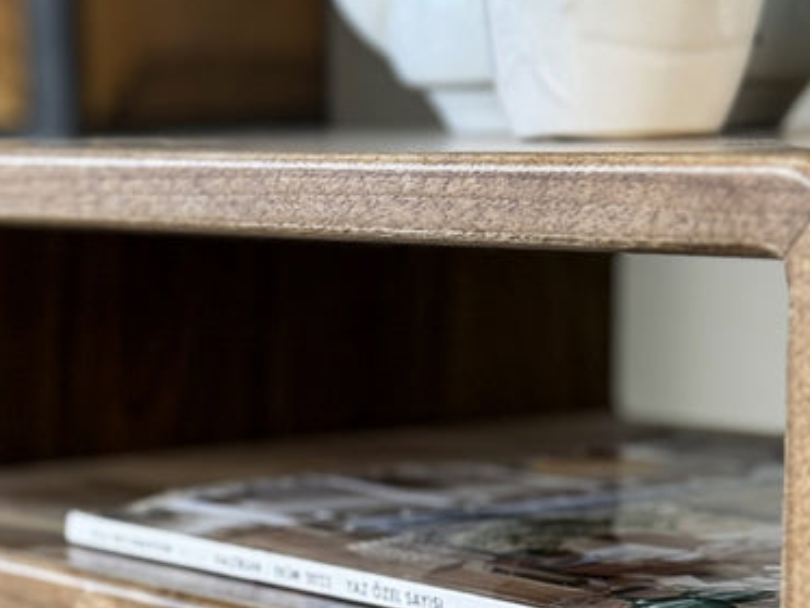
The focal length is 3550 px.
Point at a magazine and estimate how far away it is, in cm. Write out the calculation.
Location: (509, 548)
Opposite edges: (72, 515), (776, 561)
Apparent size = sqrt((776 - 72)^2 + (561 - 515)^2) = 706 px
Real size: about 21.4 cm
Depth = focal length * real size / apparent size = 3550 * 21.4 / 706 = 107.6 cm
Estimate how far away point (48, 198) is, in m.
1.078
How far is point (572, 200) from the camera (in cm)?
90.7
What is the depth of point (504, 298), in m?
1.421
